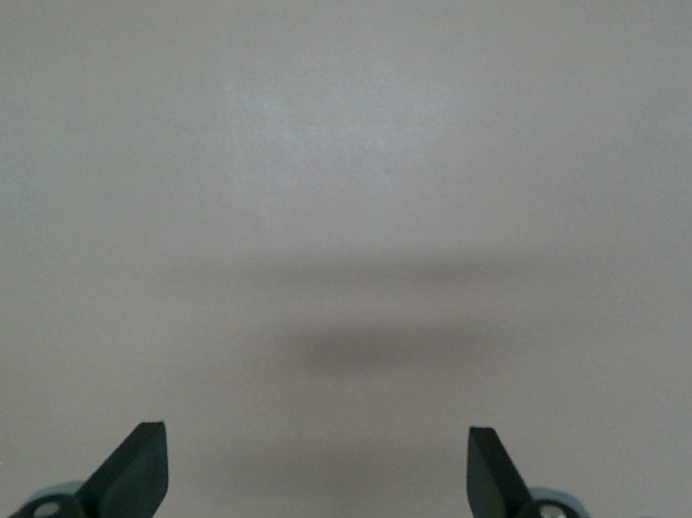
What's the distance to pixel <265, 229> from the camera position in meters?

0.547 metres

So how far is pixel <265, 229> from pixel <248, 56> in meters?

0.179 metres

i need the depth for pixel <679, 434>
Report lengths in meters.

0.567 metres

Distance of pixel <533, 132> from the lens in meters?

0.527 metres

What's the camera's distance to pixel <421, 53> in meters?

0.518 metres

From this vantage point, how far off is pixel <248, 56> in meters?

0.523 metres

